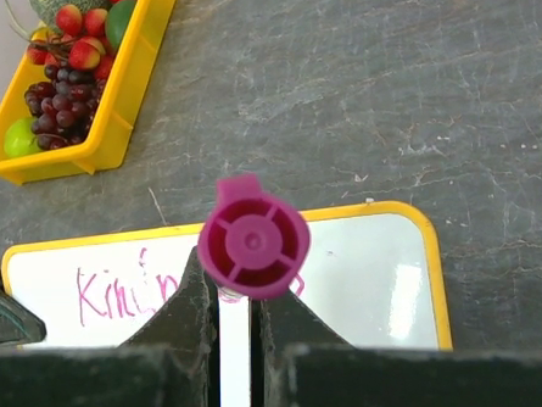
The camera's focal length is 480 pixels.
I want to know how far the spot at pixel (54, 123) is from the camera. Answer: 565 millimetres
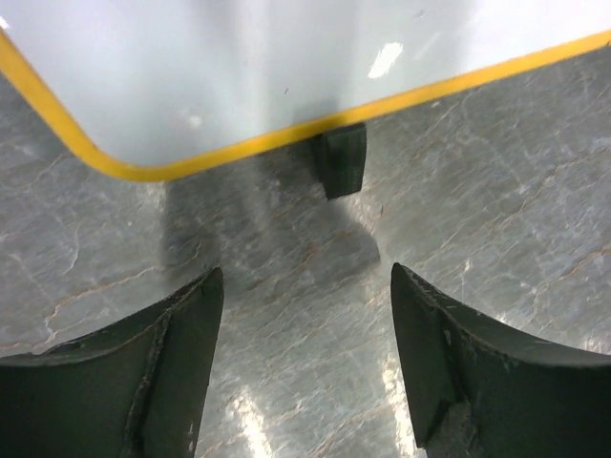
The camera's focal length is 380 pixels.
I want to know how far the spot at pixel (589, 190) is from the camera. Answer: 171 millimetres
